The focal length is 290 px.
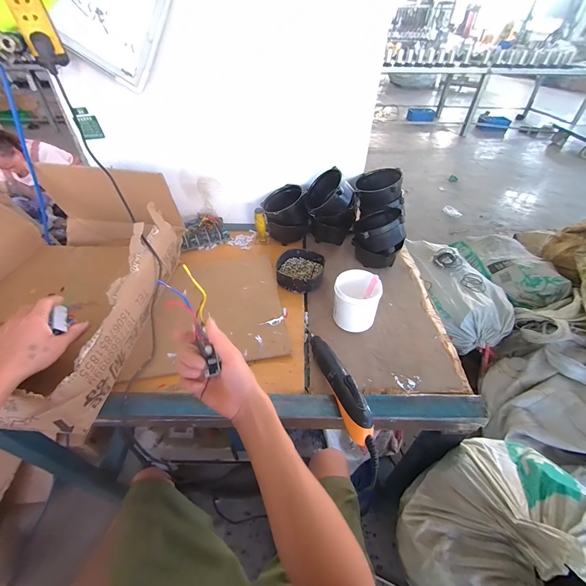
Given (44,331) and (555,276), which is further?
(555,276)

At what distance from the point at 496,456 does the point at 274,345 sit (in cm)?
49.3

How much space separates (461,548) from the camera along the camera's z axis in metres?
0.486

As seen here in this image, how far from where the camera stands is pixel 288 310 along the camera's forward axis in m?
0.682

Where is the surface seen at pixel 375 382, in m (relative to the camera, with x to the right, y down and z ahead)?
(0.159, 0.171, 0.552)

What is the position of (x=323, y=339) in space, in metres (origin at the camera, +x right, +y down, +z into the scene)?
(0.069, 0.103, 0.642)

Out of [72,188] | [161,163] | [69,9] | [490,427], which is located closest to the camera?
[69,9]

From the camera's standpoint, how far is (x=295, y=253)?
2.549 feet

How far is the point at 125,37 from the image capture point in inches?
24.01

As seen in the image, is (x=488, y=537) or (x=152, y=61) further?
(x=152, y=61)

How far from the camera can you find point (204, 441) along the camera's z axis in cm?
92.1

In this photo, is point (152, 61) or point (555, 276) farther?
point (555, 276)

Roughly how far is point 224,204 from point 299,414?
0.705 m

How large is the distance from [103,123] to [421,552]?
1.201m

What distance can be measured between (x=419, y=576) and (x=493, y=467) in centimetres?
22.9

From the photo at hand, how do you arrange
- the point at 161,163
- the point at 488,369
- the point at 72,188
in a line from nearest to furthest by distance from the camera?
the point at 72,188
the point at 161,163
the point at 488,369

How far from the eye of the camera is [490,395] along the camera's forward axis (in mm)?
1224

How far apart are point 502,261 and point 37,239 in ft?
7.153

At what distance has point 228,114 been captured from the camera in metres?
0.794

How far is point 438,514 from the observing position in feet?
1.661

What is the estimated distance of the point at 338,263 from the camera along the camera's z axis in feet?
2.668

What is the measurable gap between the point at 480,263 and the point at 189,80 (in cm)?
181.1

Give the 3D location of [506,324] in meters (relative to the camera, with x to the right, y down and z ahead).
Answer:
(0.973, 0.145, 1.308)
